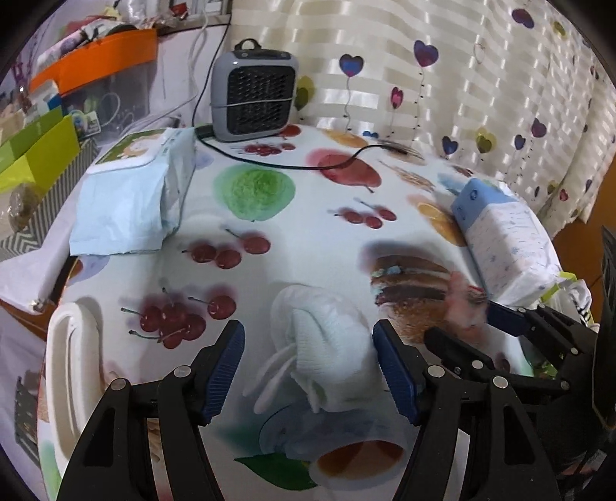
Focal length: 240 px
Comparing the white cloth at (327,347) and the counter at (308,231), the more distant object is the counter.
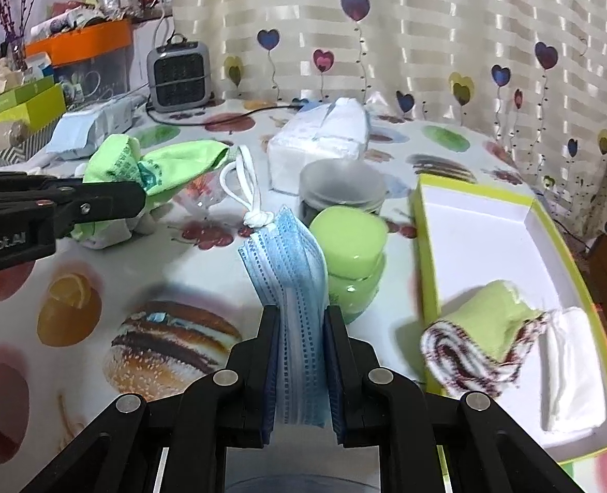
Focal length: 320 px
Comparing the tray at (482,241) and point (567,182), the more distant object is point (567,182).
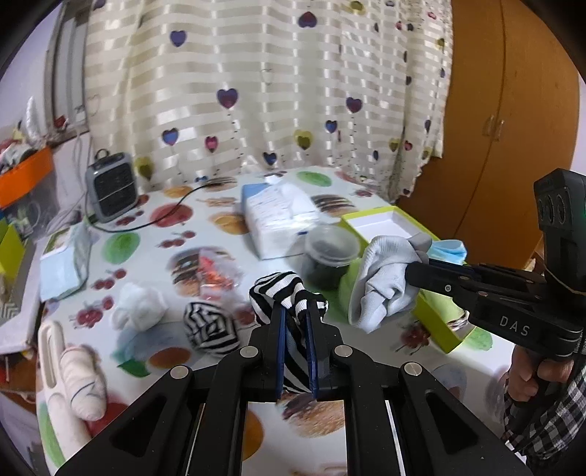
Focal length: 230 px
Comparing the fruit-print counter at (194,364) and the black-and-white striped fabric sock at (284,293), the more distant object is the fruit-print counter.
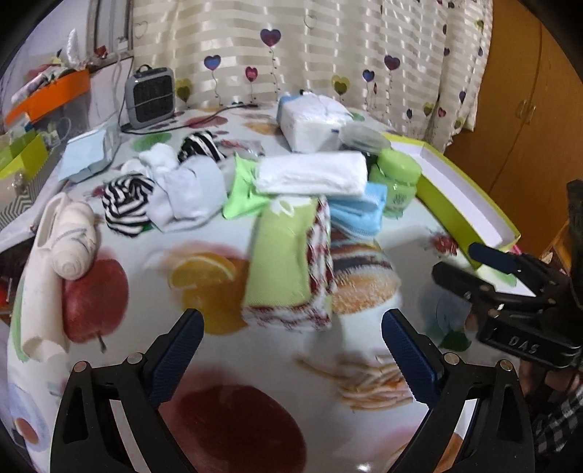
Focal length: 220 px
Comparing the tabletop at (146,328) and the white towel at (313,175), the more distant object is the white towel.
